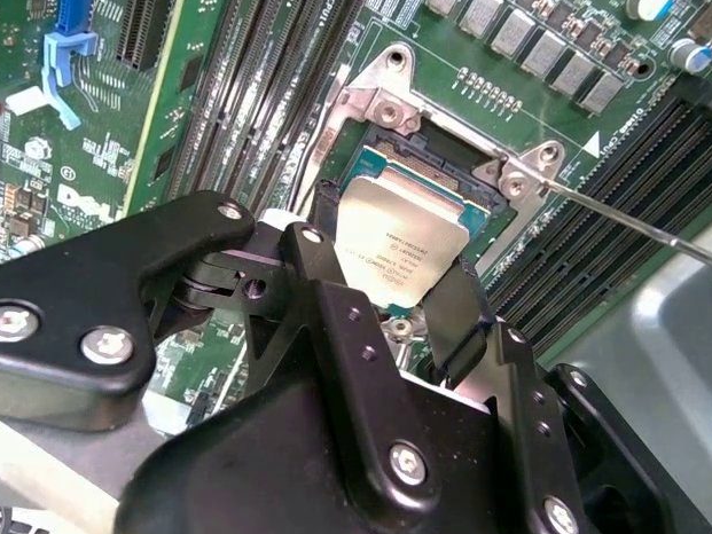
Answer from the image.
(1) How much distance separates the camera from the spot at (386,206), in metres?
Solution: Around 0.142 metres
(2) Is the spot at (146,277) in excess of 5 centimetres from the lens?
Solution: Yes
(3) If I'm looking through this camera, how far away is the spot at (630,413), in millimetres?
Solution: Around 151 millimetres
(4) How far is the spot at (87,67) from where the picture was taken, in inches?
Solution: Around 5.4 inches
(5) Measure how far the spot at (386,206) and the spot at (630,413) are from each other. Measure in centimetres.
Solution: Around 10.7 centimetres
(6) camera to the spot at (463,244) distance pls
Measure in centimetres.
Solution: Around 14.9 centimetres
